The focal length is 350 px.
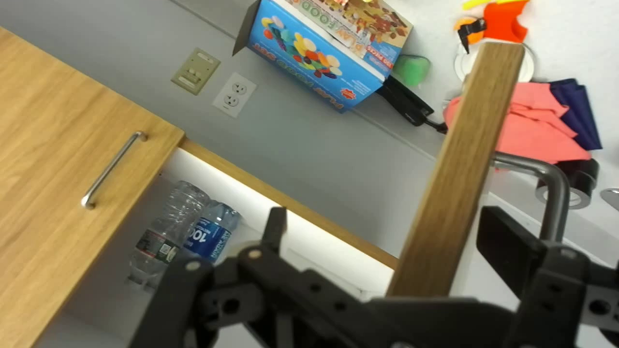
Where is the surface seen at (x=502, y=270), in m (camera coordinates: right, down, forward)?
(0.074, 0.038, 0.138)

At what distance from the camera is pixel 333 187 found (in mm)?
889

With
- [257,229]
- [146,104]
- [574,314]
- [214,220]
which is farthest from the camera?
[146,104]

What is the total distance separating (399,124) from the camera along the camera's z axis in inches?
39.02

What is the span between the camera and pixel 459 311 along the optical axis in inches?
3.61

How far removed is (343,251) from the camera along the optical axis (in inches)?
22.10

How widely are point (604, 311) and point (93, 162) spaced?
478 millimetres

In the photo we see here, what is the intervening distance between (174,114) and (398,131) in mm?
582

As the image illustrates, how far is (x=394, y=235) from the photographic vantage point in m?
0.897

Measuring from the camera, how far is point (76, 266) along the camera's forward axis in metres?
0.394

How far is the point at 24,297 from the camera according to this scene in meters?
0.374

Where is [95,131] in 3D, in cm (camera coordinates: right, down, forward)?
(-26.6, -5.3, 43.8)

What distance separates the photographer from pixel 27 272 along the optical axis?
38.0 centimetres

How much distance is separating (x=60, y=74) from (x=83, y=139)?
9.4 cm

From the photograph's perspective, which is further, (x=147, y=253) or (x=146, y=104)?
(x=146, y=104)

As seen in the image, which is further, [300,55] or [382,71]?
[300,55]

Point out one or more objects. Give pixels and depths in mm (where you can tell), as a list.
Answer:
- door handle [559,193]
- open cabinet [310,218]: 499 mm

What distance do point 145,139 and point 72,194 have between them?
0.333 feet
